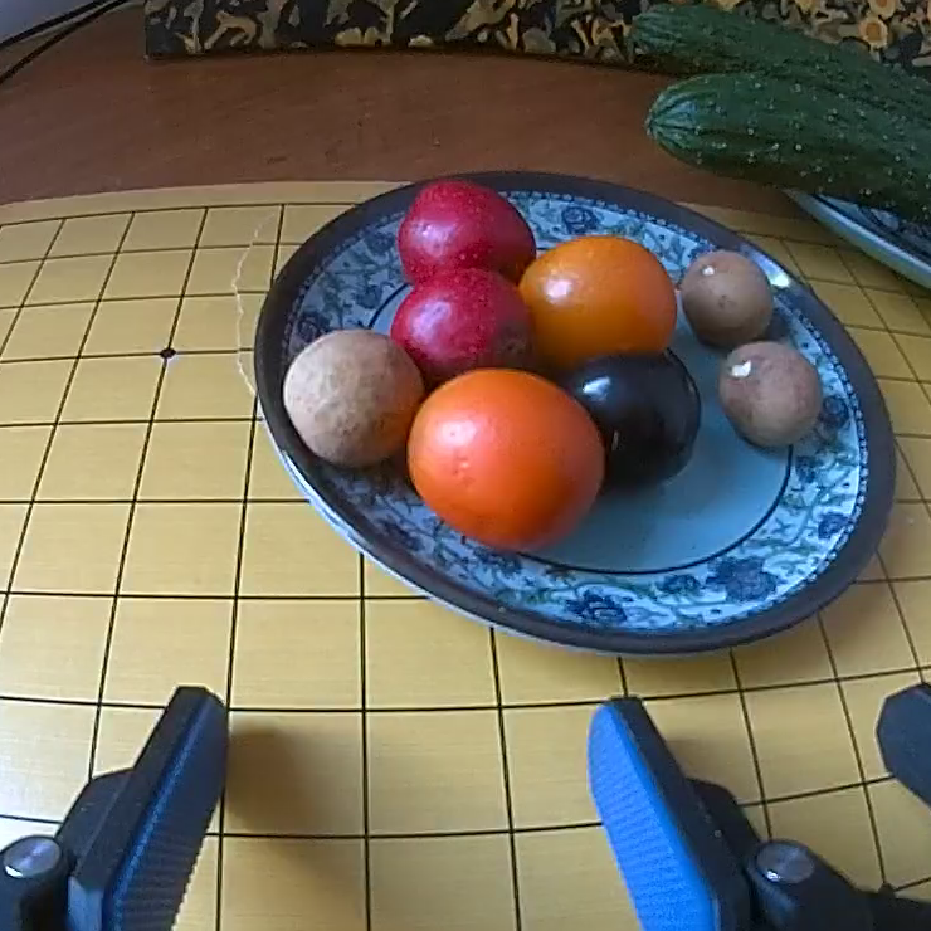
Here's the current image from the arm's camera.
(1) Which side of the image centre is crowded by the blue-patterned plate at (719, 555), right or left?
Solution: Right.
(2) Would the part of the blue-patterned plate at (719, 555) be in the half of this photo touching the neighbouring image if the neighbour went on the left?
Solution: No.
(3) If the dark round fruit at (641, 403) is pushed straight away from the tan round fruit at (355, 385), which way does the dark round fruit at (641, 403) slide in the image, left or right?
Solution: Right.
